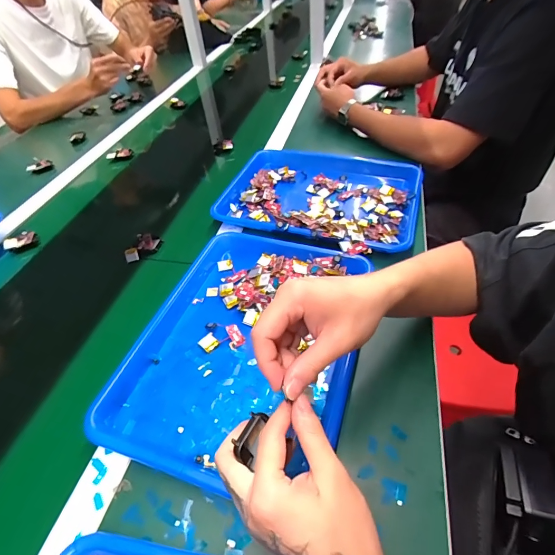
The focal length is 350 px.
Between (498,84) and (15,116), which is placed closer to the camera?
(498,84)

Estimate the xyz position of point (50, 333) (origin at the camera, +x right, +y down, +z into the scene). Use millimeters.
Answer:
(-709, 174, 1081)

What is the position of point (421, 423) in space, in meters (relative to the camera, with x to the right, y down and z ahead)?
(0.151, 0.153, 0.363)

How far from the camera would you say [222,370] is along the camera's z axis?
0.404m

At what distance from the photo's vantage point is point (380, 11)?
1.758 m

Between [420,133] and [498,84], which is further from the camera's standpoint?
[420,133]

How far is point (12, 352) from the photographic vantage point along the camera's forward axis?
1056 millimetres

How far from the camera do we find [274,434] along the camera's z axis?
0.797ft

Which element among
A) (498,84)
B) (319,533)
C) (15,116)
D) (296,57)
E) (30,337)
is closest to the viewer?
(319,533)

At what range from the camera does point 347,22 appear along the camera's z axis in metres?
1.405

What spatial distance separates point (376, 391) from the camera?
386 millimetres

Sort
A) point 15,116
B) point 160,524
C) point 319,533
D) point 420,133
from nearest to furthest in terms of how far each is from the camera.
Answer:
point 319,533
point 160,524
point 420,133
point 15,116

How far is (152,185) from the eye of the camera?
133.6 centimetres

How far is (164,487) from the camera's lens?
1.086 ft

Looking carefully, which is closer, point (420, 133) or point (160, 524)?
point (160, 524)

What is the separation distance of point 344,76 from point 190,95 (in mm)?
867

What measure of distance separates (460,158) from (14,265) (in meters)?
0.835

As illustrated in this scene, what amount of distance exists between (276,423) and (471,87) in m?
0.664

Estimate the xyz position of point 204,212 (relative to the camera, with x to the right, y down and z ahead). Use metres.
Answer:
(-0.342, -0.304, 1.631)

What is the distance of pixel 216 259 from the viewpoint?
544 millimetres

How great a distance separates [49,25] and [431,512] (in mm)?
1412

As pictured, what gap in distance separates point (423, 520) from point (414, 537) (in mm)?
16

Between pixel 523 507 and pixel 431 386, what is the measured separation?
0.424ft
